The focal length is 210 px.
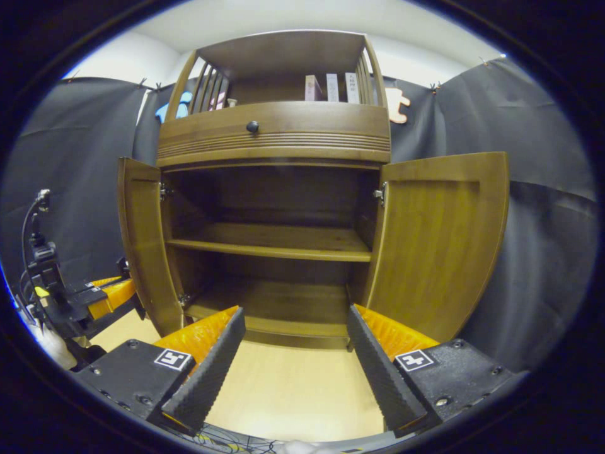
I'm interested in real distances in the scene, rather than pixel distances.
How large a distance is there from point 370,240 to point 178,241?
49.2cm

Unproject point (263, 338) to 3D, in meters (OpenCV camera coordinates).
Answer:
(-0.131, 0.427, 0.577)

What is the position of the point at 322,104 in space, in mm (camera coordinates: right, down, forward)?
(46, -296, 353)

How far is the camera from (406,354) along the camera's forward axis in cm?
7.0

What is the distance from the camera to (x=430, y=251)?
223mm

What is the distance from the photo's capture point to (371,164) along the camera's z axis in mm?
373

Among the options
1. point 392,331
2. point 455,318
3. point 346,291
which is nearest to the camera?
point 392,331

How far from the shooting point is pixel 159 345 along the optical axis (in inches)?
2.81

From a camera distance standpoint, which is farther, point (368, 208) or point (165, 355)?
point (368, 208)

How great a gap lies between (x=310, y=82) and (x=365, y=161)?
458 mm

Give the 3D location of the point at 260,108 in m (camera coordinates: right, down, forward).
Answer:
(-0.089, -0.296, 0.362)

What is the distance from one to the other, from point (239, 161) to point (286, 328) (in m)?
0.522

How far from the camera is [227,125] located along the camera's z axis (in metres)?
0.371

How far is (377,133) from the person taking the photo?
35.4 centimetres

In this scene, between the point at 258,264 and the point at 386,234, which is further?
the point at 258,264

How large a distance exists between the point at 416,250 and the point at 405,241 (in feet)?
0.126

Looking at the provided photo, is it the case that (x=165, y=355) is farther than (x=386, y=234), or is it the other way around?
(x=386, y=234)

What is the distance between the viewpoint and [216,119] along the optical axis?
369mm

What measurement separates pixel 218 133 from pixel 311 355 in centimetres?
72.8

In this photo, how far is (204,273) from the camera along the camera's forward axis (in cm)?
67.2

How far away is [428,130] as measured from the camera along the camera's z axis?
84.1 cm

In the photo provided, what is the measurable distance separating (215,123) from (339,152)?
0.944ft

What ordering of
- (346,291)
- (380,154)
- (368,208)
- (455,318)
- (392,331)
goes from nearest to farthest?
1. (392,331)
2. (455,318)
3. (380,154)
4. (368,208)
5. (346,291)
